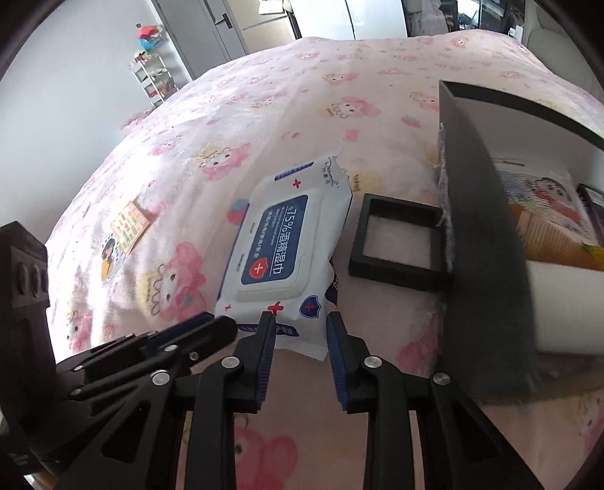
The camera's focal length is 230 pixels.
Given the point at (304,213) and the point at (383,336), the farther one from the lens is the point at (304,213).
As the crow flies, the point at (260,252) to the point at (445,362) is 138 mm.
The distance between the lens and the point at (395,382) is 65 mm.
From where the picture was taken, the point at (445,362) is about 99 mm away.
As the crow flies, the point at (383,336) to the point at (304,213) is 98 mm.
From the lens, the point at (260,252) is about 160 mm away.
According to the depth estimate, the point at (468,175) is 97 mm from the camera.
